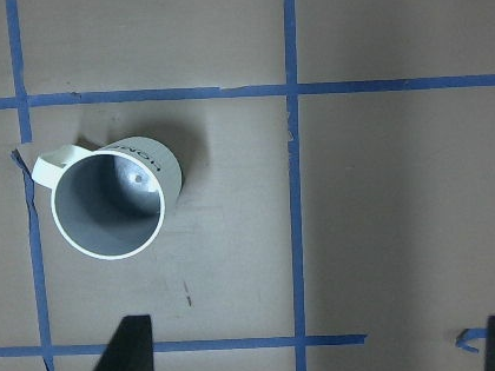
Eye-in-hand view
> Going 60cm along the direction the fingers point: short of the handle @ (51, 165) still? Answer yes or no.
no
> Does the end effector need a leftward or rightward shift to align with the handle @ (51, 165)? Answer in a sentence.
The handle @ (51, 165) is positioned to the gripper's left.
